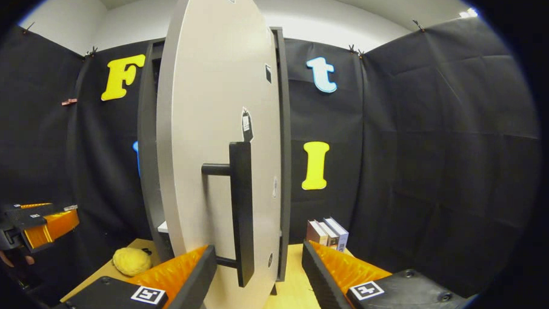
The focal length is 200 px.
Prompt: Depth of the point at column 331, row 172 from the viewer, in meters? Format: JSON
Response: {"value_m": 1.4}

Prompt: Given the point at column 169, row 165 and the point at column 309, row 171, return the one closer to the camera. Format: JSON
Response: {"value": "point at column 169, row 165"}

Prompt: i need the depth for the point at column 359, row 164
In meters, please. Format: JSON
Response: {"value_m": 1.4}

